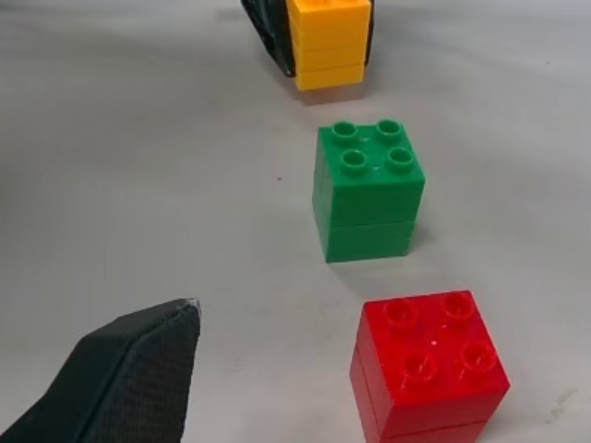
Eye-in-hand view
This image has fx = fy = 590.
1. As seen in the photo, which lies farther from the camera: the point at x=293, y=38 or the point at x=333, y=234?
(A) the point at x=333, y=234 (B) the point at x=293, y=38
B
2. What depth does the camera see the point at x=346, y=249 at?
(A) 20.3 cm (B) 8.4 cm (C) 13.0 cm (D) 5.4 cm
A
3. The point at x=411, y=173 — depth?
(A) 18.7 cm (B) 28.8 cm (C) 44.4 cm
A
